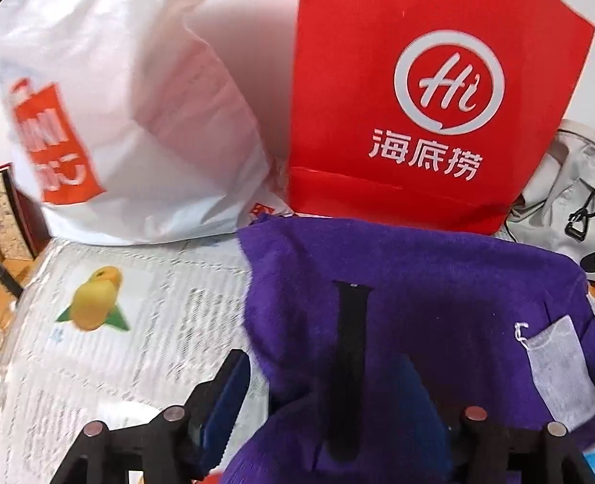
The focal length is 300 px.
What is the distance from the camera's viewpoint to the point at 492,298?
23.0cm

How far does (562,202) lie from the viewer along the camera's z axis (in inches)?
9.04

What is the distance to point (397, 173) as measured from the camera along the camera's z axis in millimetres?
238

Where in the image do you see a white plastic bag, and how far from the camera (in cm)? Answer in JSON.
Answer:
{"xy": [119, 119], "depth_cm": 13.1}

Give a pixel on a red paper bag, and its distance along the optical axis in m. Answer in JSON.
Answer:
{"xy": [435, 90], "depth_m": 0.177}

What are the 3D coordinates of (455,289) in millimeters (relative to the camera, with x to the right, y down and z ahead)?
(141, 39, 234)

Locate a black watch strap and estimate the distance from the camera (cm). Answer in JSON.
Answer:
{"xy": [349, 369], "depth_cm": 18.5}

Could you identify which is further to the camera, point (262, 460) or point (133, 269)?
point (133, 269)

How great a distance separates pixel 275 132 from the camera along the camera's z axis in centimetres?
25.8

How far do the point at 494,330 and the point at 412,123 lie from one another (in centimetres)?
18.9

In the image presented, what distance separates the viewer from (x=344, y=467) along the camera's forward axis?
13.9cm

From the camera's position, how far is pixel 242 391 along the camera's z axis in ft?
0.32

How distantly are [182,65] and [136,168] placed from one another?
0.228ft

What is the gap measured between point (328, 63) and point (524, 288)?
27.9 centimetres

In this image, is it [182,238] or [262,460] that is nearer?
[262,460]

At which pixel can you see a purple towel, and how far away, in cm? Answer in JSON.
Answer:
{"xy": [426, 292], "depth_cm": 23.1}

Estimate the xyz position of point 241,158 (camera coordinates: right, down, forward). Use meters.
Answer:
(-0.046, -0.069, 0.231)

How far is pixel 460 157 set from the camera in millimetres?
211

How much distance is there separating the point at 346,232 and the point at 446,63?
15.3cm

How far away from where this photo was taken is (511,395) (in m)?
0.17

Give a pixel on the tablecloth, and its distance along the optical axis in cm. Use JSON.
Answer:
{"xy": [104, 355], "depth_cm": 18.0}

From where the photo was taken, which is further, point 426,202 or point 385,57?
point 426,202
